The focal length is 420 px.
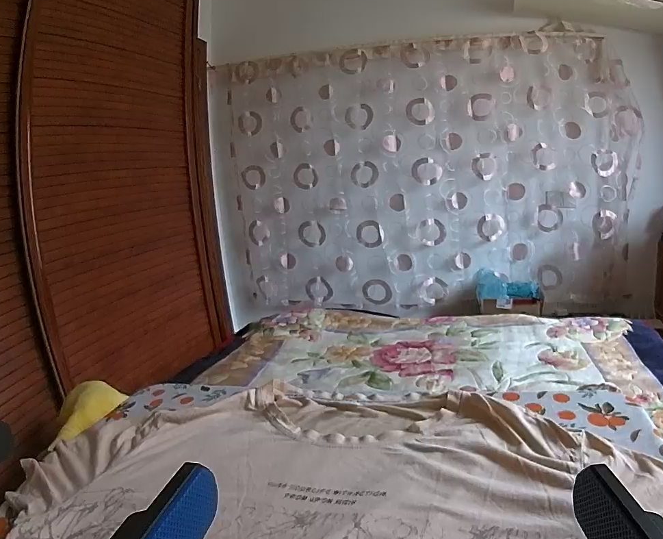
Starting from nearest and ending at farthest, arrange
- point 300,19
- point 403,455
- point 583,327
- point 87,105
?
point 403,455 < point 87,105 < point 583,327 < point 300,19

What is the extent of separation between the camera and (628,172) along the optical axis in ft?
5.69

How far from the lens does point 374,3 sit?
2.00 m

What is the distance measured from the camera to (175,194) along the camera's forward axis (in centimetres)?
131.0

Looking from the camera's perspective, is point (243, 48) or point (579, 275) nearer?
point (579, 275)

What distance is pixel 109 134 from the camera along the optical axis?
1.02 m

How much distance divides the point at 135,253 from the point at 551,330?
52.02 inches

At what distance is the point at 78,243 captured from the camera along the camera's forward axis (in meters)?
0.92

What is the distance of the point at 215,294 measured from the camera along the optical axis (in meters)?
1.49

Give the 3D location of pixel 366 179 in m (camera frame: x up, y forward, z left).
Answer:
(0.467, 2.161, -0.170)

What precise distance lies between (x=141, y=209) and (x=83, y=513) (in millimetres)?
1000

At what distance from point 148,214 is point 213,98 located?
4.787ft

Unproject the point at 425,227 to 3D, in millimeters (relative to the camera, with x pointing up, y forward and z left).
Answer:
(219, 2118, -469)

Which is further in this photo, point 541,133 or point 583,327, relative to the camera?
point 541,133

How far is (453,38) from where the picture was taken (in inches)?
74.72

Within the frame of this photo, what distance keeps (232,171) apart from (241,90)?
1.598 feet

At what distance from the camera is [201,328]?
1.40m

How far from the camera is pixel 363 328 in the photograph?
57.61 inches

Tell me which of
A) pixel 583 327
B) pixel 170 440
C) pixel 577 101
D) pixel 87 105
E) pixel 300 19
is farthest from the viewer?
pixel 300 19

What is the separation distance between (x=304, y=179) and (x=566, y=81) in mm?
1464

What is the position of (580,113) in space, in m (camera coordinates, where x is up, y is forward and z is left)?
(0.847, 1.764, -1.190)

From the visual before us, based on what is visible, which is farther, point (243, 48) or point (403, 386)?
point (243, 48)

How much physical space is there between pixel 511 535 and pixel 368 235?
2.01 metres
